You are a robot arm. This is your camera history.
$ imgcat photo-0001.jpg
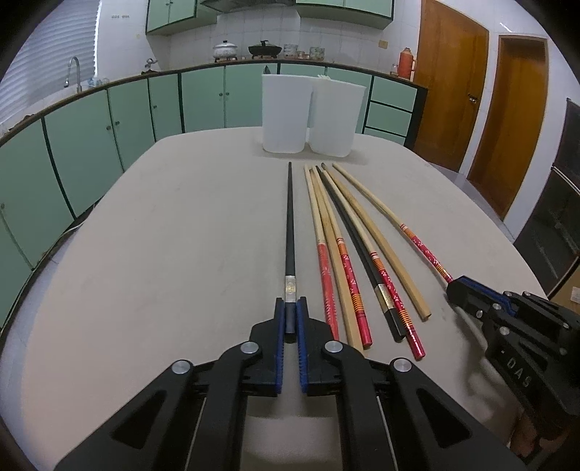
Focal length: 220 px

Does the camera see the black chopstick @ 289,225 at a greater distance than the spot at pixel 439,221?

no

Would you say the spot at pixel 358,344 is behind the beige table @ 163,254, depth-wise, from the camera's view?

no

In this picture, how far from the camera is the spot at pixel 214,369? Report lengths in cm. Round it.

6

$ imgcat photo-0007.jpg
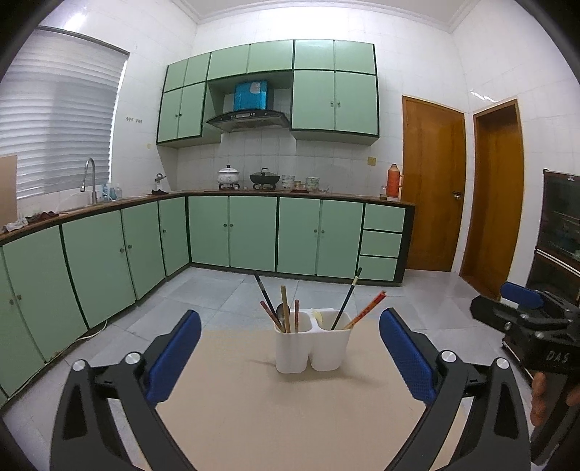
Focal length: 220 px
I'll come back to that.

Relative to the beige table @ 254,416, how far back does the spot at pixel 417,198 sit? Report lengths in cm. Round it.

184

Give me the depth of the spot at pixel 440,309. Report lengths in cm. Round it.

149

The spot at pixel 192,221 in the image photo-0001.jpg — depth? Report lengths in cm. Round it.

19

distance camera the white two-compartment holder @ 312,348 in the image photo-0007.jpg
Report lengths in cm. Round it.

41

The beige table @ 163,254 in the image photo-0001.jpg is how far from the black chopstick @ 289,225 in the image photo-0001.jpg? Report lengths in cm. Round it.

11

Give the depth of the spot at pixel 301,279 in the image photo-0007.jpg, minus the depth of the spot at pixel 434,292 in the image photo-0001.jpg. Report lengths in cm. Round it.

191

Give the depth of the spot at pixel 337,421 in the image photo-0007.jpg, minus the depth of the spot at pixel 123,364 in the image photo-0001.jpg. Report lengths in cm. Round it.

20

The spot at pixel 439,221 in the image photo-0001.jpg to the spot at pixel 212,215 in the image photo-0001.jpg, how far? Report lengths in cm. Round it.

25

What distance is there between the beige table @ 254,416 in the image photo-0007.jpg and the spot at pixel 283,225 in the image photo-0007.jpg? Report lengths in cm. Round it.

170

